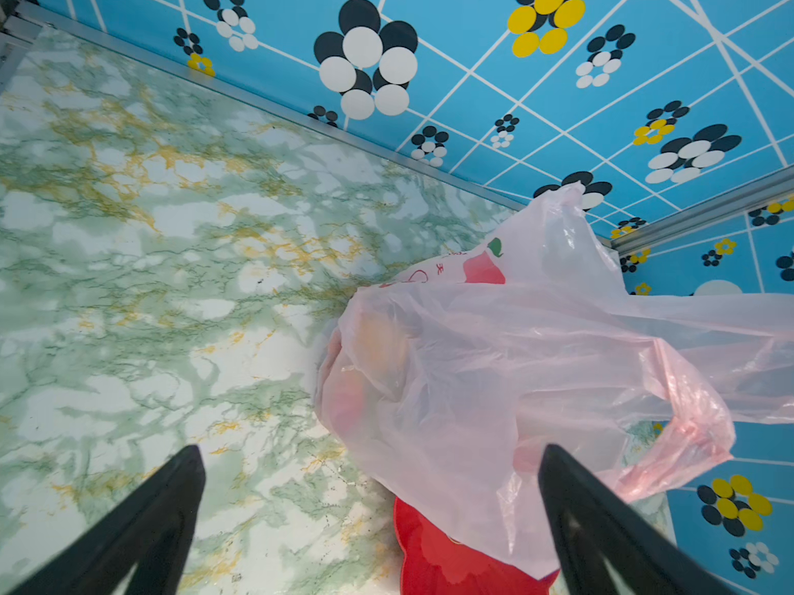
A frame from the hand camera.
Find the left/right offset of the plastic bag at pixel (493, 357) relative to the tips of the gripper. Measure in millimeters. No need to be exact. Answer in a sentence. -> The arm's lateral step to align the jaws with the plastic bag at pixel (493, 357) is 90 mm right.
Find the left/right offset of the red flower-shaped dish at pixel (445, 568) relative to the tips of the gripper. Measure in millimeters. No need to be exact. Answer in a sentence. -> The arm's lateral step to align the jaws with the red flower-shaped dish at pixel (445, 568) is 99 mm right.
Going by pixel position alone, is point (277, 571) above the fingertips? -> No.
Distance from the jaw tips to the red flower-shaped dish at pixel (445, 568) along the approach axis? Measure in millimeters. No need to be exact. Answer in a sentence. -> In the gripper's forward direction, the gap from the tips to the red flower-shaped dish at pixel (445, 568) measures 159 mm.
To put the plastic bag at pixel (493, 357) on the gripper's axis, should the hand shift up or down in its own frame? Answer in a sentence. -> For pointing at the plastic bag at pixel (493, 357), the required vertical shift in the gripper's own frame is down.
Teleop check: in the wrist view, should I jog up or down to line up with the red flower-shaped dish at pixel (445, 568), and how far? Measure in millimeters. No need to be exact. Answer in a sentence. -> To line the gripper up with the red flower-shaped dish at pixel (445, 568) in its own frame, it must move 407 mm down.
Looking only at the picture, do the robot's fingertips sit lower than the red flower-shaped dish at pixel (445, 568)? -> No.
